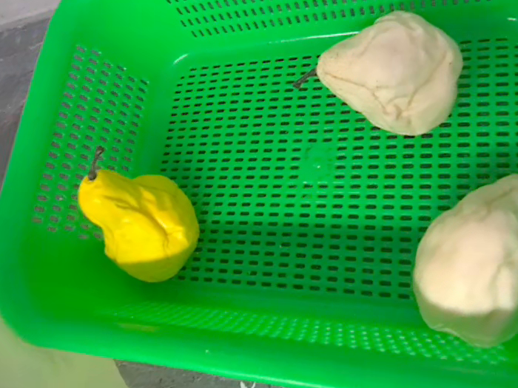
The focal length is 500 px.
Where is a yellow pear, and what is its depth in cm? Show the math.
Location: (143, 226)
Edge pixels: (85, 178), (189, 257)
Size in the image = √((189 − 85)² + (257 − 178)²) = 131 px
Real size ≈ 8.4 cm
Distance = focal length × real size ÷ size in the image = 500 × 8.4 ÷ 131 = 32.1 cm
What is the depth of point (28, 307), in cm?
29.7
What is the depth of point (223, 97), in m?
0.417
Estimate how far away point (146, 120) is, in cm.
42.6
